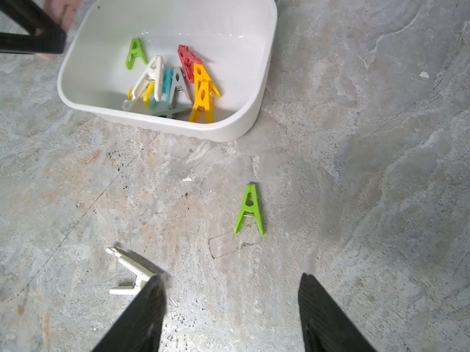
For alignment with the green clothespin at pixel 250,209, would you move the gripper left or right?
right

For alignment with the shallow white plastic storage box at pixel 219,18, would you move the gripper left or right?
left

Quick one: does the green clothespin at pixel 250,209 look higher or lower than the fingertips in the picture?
higher

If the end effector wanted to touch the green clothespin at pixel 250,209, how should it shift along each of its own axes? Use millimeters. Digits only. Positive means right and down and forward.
22, 67, 129

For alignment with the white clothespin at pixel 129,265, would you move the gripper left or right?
left

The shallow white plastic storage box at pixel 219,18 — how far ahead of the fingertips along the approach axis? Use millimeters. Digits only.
285

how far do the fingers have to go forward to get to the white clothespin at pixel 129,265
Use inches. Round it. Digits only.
4

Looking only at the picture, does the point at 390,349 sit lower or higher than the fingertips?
lower

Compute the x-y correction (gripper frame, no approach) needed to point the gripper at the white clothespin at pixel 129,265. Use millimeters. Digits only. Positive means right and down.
-101, 117

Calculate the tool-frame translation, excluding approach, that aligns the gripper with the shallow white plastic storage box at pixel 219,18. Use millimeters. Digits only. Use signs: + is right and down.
-12, -94

